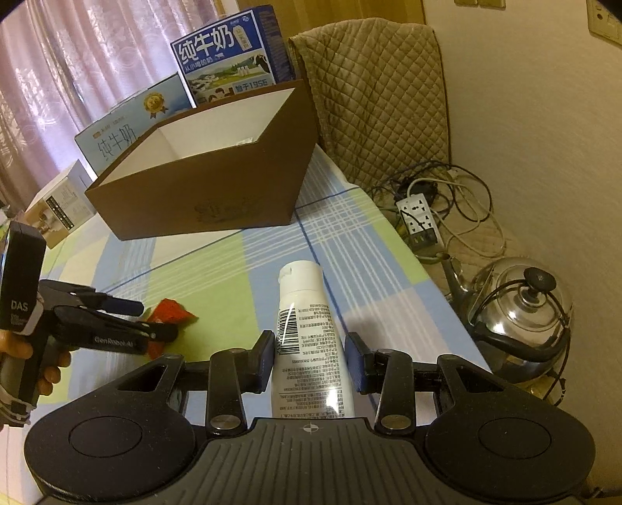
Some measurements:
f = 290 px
Input: Range to the spot at (172, 138)? Roughly is fine. Answer in a sentence.
Output: The spot at (172, 138) has a depth from the camera of 535 millimetres.
Input: I wonder if the spot at (290, 312) is further away from the camera than the spot at (84, 203). Yes or no?
Output: No.
Input: Checking: how far is the spot at (480, 320) from my camera right now? Roughly is fine. Answer in a sentence.
Output: From the viewpoint of this photo, the spot at (480, 320) is 385 millimetres away.
Input: Of the spot at (340, 375) and the spot at (357, 235), which sits deeper in the scene? Answer in a sentence.
Output: Out of the spot at (340, 375) and the spot at (357, 235), the one further from the camera is the spot at (357, 235).
Input: The spot at (424, 312) is how far from the camera? Roughly is fine. Answer in a sentence.
Output: The spot at (424, 312) lies at roughly 239 millimetres from the camera.
Input: If you measured straight from the spot at (84, 203) to the spot at (480, 320) with a ruler, what would you get? Roughly is fine. Reply in plain English.
Output: Straight-line distance, the spot at (84, 203) to the spot at (480, 320): 863 millimetres.
Input: Roughly how far is the spot at (172, 138) from the spot at (424, 312) in the actual scene? Roughly is fine. Answer in a sentence.
Output: Measured in 3D, the distance from the spot at (172, 138) to the spot at (424, 312) is 590 millimetres.
Input: The spot at (357, 235) to the spot at (290, 312), how far? Roughly is fine. Reply in plain English.
Output: Straight-line distance, the spot at (357, 235) to the spot at (290, 312): 194 millimetres.
